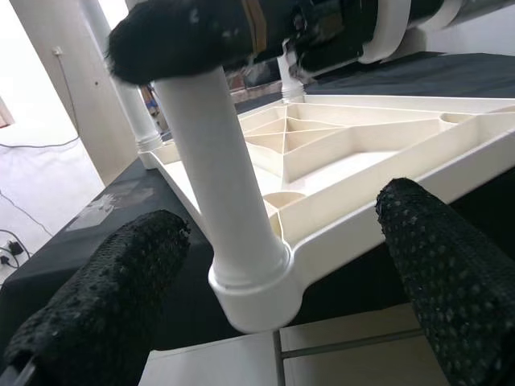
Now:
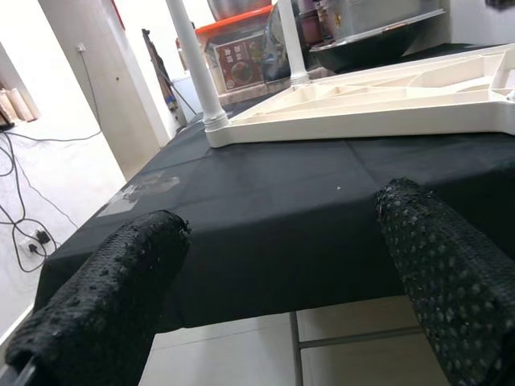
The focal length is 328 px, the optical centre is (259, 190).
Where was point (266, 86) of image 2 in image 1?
[247, 92]
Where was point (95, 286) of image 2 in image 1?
on the gripper
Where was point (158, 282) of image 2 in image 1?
on the gripper
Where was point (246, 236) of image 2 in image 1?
hidden
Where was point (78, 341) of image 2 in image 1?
on the gripper
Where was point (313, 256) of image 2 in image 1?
hidden
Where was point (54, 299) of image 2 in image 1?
on the gripper
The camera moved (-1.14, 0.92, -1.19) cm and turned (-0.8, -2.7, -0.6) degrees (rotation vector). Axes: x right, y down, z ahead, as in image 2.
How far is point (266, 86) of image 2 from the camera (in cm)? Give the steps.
Match in image 1: (247, 92)
Lens distortion: small
With the camera's turn undone = (247, 92) rotated by (0.8, 2.7, 0.6) degrees = (263, 87)
Parallax in x = 263 - 266 = -3 px, too small to triangulate
Depth ~ 139.0 cm
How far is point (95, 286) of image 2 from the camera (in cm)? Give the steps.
Match in image 1: it moves with the camera, so can't triangulate
Depth ~ 6.0 cm
